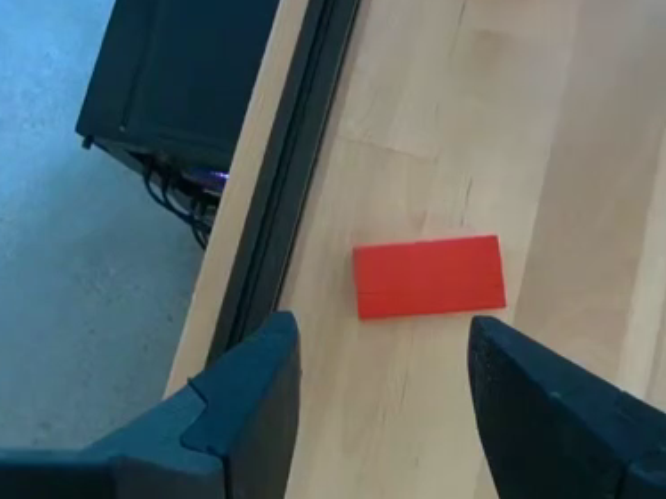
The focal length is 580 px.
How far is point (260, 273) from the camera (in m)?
0.24
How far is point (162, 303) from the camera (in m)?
1.08
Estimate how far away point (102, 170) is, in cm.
112.8
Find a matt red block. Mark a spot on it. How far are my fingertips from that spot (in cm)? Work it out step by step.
Where the fingertips would meet: at (388, 343), depth ≈ 11.0 cm
Matt red block: at (428, 277), depth ≈ 23.7 cm
Ahead = object depth − fingertip depth = 23.7 − 11.0 = 12.7 cm
Right of the fingertips ≈ 2.8 cm
Down from the fingertips ≈ -0.5 cm
Total distance = √(ahead² + right² + down²) = √(12.7² + 2.8² + (-0.5)²) = 13.0 cm
